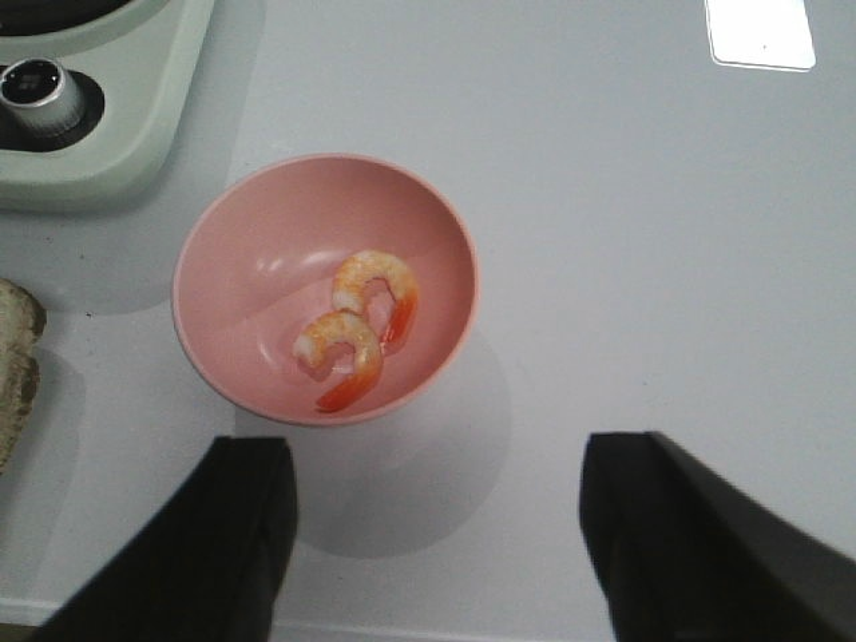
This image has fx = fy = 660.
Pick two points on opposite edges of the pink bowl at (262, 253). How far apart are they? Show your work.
Actual span ≈ 13.3 cm
Opposite edges: (173, 290), (478, 290)
Span in pixels = 478 - 173 = 305 px
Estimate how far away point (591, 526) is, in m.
0.11
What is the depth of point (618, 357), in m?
0.34
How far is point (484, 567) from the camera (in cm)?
29.9
